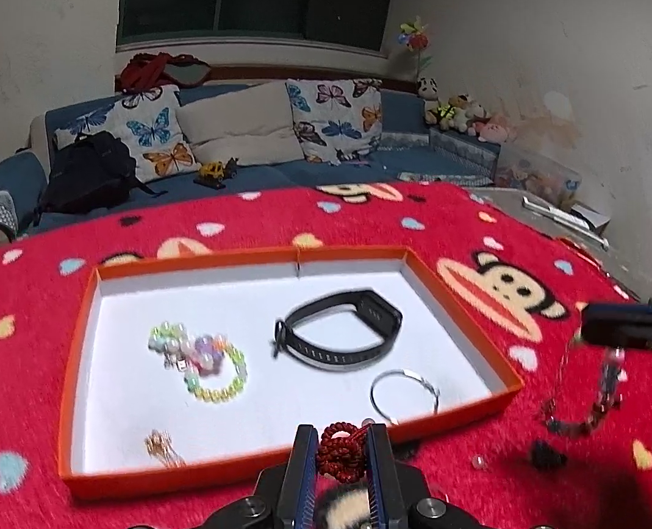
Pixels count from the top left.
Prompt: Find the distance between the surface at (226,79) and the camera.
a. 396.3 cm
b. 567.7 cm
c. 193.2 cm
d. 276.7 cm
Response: c

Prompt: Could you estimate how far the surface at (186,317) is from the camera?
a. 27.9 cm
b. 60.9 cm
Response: a

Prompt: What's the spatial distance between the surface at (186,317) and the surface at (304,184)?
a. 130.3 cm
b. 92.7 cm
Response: a

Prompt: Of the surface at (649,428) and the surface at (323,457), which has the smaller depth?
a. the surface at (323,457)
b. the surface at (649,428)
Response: a

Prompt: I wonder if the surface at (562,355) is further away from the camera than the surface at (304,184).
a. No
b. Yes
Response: a

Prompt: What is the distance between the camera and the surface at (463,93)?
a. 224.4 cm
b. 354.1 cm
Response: a

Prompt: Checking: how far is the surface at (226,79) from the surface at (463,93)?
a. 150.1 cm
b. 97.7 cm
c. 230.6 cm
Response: a

